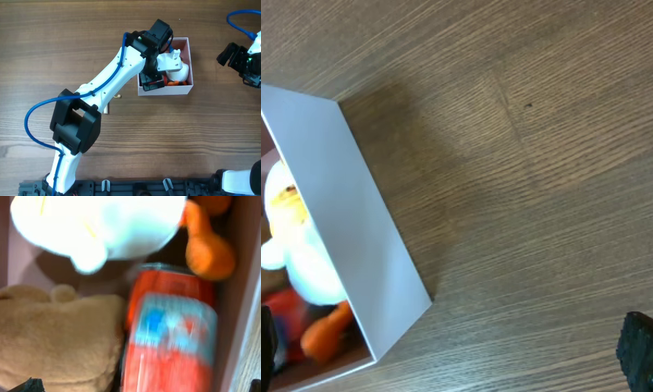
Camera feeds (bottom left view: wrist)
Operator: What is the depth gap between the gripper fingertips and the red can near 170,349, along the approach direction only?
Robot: The approach-axis offset between the TCP and the red can near 170,349 is 0.028 m.
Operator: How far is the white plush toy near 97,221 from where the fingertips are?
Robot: The white plush toy near 97,221 is located 0.097 m from the end effector's fingertips.
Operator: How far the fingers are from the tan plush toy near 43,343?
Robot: From the fingertips, the distance to the tan plush toy near 43,343 comes to 0.070 m.
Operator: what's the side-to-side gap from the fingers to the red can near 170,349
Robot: Compared with the fingertips, the red can near 170,349 sits off to the side by 0.014 m to the right.
